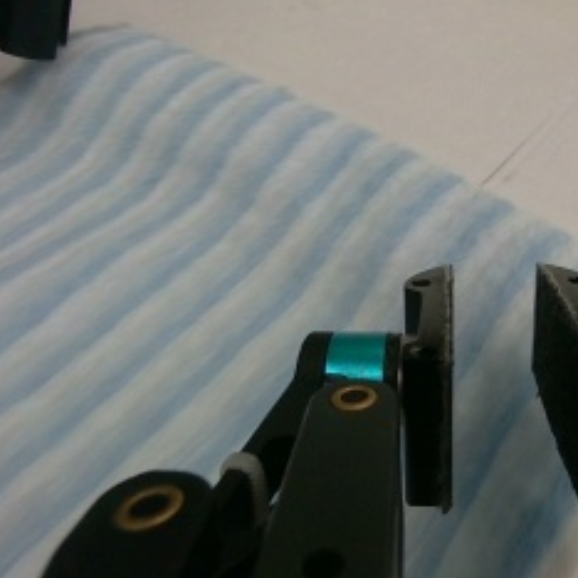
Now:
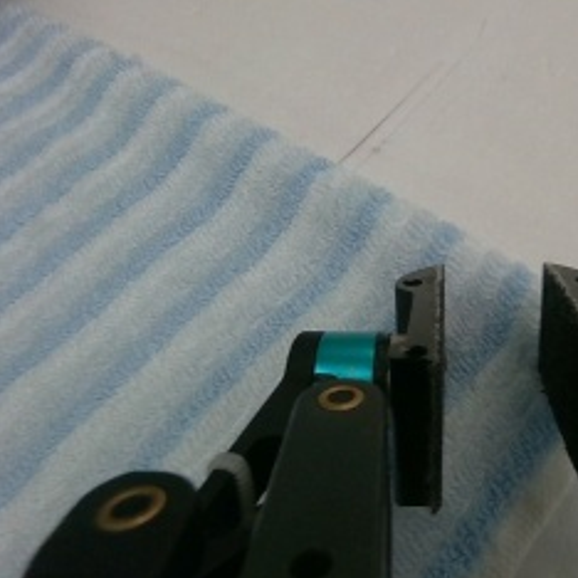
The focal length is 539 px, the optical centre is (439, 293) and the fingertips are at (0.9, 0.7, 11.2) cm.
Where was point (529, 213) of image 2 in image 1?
out of view
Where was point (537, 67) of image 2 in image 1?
out of view
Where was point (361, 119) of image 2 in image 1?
[494, 153]
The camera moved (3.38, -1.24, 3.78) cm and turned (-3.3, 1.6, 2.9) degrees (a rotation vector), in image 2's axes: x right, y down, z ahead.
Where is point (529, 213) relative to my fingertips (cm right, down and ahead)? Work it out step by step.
In image 1: out of view, so can't triangulate
Depth ≈ 13.4 cm
Right of the camera = (x - centre x) · depth / focal length = (529 - 439) · 13.4 / 539 = 2.2 cm
Down from the camera = (y - centre y) · depth / focal length = (213 - 293) · 13.4 / 539 = -2.0 cm
Offset = (right, down, depth) - fingertips = (2.2, -2.0, 13.4) - (0.9, 0.7, 11.2) = (1.3, -2.7, 2.2) cm
Between the fingers? no
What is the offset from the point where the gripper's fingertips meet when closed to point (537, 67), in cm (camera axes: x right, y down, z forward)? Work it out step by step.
In image 1: out of view, so can't triangulate
Depth ≈ 16.2 cm
Right of the camera = (x - centre x) · depth / focal length = (537 - 439) · 16.2 / 539 = 2.9 cm
Down from the camera = (y - centre y) · depth / focal length = (67 - 293) · 16.2 / 539 = -6.8 cm
Offset = (right, down, depth) - fingertips = (2.9, -6.8, 16.2) - (0.9, 0.7, 11.2) = (2.0, -7.5, 5.0) cm
Between the fingers? no
